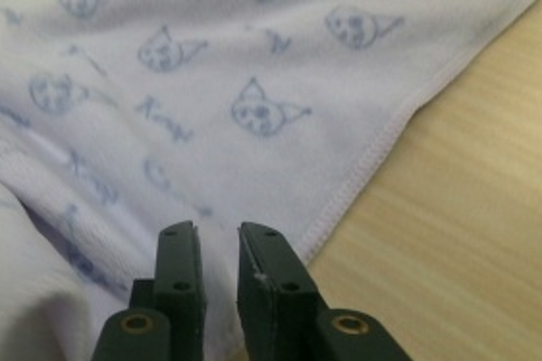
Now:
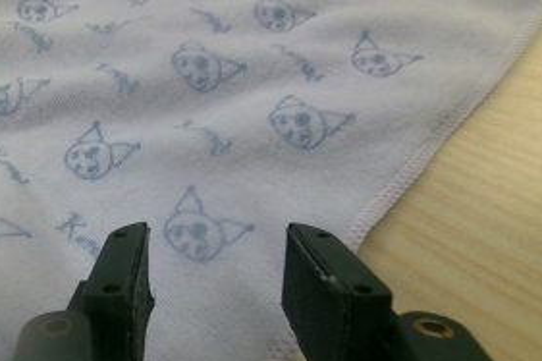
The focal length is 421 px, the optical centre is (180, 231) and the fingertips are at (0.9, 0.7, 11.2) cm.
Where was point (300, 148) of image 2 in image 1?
[352, 48]
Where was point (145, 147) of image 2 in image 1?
[212, 45]
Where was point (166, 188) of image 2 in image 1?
[231, 78]
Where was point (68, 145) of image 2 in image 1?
[140, 44]
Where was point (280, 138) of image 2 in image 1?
[335, 38]
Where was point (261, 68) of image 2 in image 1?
out of view
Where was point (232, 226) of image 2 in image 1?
[291, 109]
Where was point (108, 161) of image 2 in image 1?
[178, 56]
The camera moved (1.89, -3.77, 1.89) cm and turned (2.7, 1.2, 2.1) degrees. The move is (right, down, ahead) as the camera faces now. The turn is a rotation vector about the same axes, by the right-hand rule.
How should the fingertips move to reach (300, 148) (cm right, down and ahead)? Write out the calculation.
In image 1: (352, 48)
Lens distortion: small
With the camera's turn undone = (352, 48) rotated by (-2.7, -1.2, -2.1) degrees = (332, 67)
Parallax in y = 67 − 148 = -81 px
Pixels from centre = 67 − 231 = -164 px
Depth = (focal length × move down − pixels from centre × move ahead) ÷ parallax = (421 × (-3.77) − (-164) × 1.89) ÷ (-81) = (-1587.17 − (-309.96)) ÷ (-81) = -1277.21 ÷ (-81) = 15.8 cm
Right of the camera = (x − centre x) × depth ÷ focal length = (300 − 180) × 15.8 ÷ 421 = 4.5 cm
Down from the camera = (y − centre y) × depth ÷ focal length = (148 − 231) × 15.8 ÷ 421 = -3.1 cm
From the fingertips = (right, down, depth) − fingertips = (4.5, -3.1, 15.8) − (0.9, 0.7, 11.2) = (3.6, -3.8, 4.6) cm
Would closing now pinch that exact spot? no
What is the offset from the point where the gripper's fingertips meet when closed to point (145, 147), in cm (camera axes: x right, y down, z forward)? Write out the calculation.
In image 1: (212, 45)
Lens distortion: small
With the camera's turn undone = (212, 45) rotated by (-2.7, -1.2, -2.1) degrees = (196, 68)
Parallax in y = 68 − 147 = -79 px
Pixels from centre = 68 − 231 = -163 px
Depth = (focal length × move down − pixels from centre × move ahead) ÷ parallax = (421 × (-3.77) − (-163) × 1.89) ÷ (-79) = (-1587.17 − (-308.07)) ÷ (-79) = -1279.1 ÷ (-79) = 16.2 cm
Right of the camera = (x − centre x) × depth ÷ focal length = (145 − 180) × 16.2 ÷ 421 = -1.3 cm
Down from the camera = (y − centre y) × depth ÷ focal length = (147 − 231) × 16.2 ÷ 421 = -3.2 cm
From the fingertips = (right, down, depth) − fingertips = (-1.3, -3.2, 16.2) − (0.9, 0.7, 11.2) = (-2.2, -3.9, 5.0) cm
Would closing now pinch that exact spot? no
